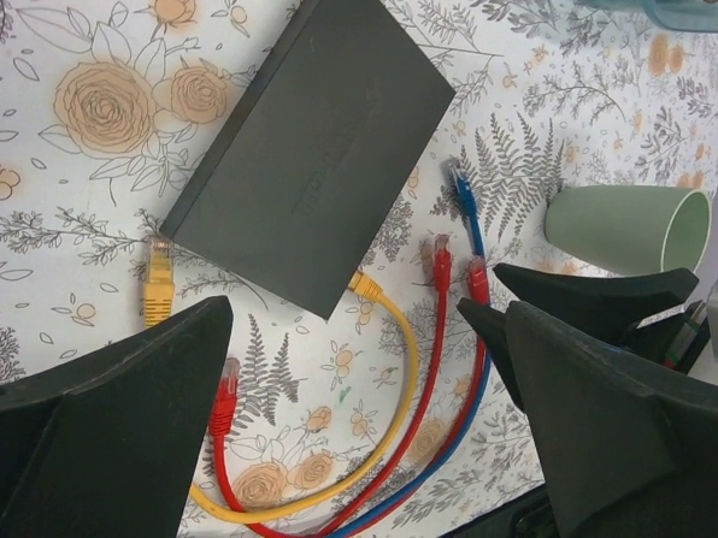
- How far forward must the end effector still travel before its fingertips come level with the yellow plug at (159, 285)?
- 4.8 cm
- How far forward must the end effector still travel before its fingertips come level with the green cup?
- 15.0 cm
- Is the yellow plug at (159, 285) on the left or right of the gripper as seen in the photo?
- left
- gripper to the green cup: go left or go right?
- right
